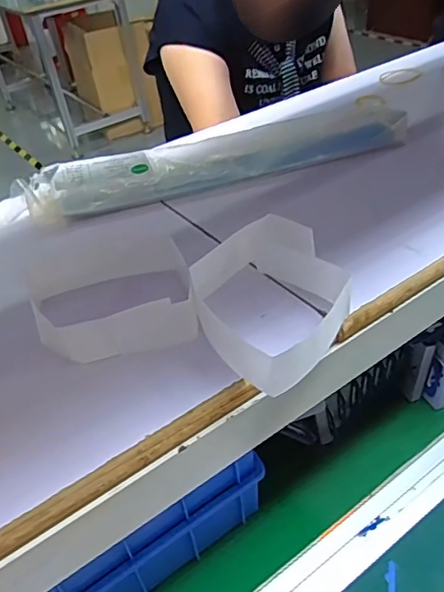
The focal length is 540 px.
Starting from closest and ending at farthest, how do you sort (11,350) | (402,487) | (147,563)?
1. (11,350)
2. (147,563)
3. (402,487)

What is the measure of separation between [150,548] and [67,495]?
176 mm

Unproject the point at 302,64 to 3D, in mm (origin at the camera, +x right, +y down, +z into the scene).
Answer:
(150, -432, 1005)

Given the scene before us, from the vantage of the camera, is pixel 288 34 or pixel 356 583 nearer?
pixel 356 583

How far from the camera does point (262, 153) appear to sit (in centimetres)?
45.8

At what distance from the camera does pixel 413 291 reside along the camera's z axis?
0.33 m

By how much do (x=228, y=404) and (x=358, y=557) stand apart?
0.790 ft

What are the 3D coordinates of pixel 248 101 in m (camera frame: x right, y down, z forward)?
(0.048, -0.342, 0.949)

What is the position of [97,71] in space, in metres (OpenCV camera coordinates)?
(-0.606, -1.097, 2.659)

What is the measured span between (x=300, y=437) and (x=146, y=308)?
0.26m

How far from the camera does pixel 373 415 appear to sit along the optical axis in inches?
20.55

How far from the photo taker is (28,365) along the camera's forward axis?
0.30m

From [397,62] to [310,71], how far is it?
15.77 inches

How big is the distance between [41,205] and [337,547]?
0.37 m

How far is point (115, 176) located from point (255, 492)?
29.0cm

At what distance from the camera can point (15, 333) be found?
32.7cm

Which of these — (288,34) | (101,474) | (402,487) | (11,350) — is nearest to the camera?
(101,474)

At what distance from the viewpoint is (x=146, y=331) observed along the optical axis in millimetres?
298

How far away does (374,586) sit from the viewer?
0.41m

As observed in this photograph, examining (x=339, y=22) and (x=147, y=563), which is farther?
(x=339, y=22)

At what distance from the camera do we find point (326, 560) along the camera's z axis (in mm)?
430

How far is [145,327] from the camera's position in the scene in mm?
297

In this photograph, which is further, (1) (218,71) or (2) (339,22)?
(2) (339,22)
